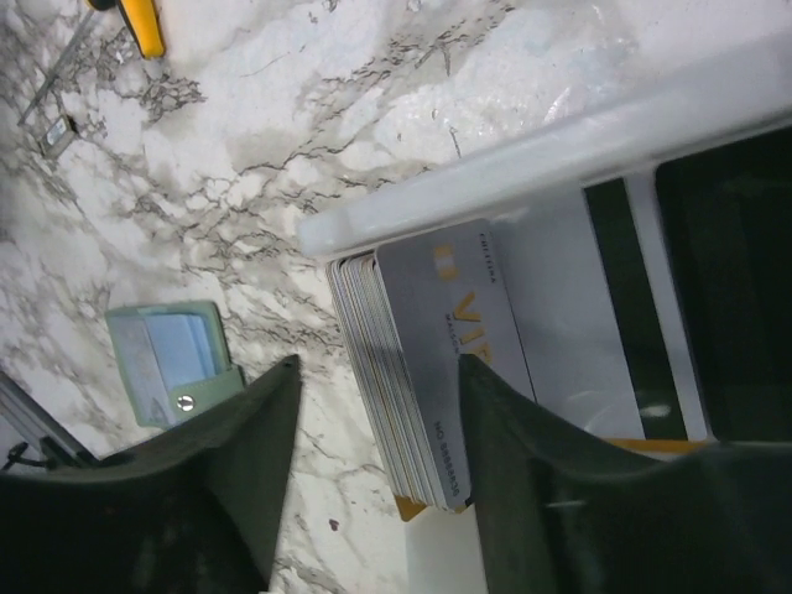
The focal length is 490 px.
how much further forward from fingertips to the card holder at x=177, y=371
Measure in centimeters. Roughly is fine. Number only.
10

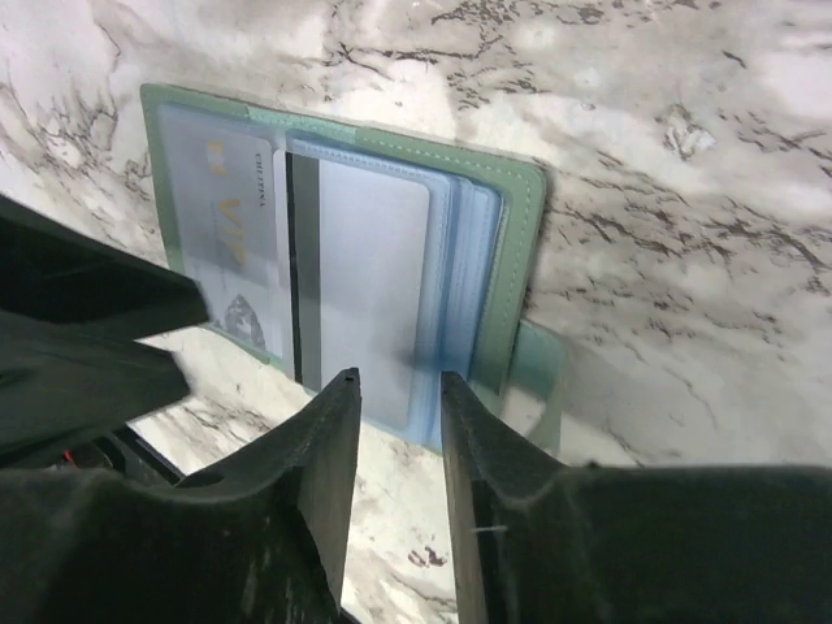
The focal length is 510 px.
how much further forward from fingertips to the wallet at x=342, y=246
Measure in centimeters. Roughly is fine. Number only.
4

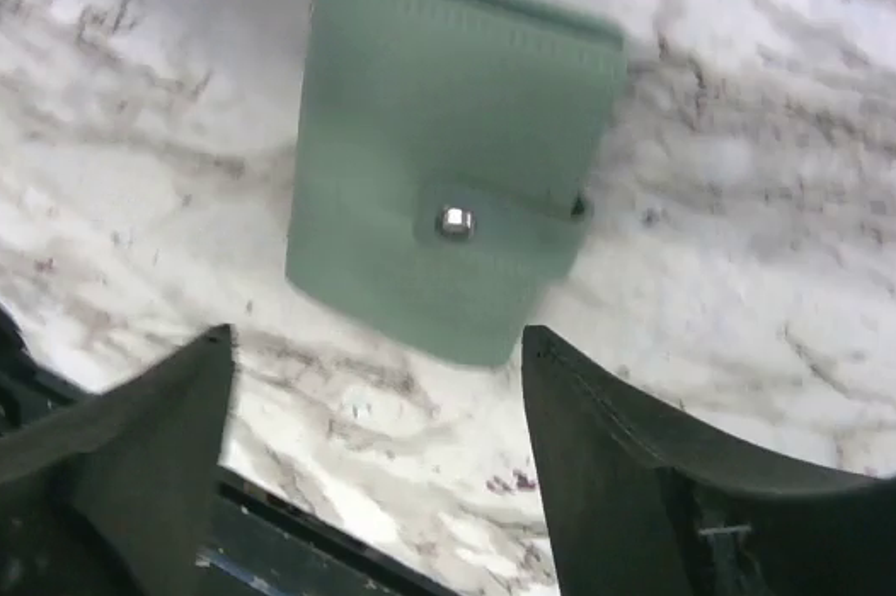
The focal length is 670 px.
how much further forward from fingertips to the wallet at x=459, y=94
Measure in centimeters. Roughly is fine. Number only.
5

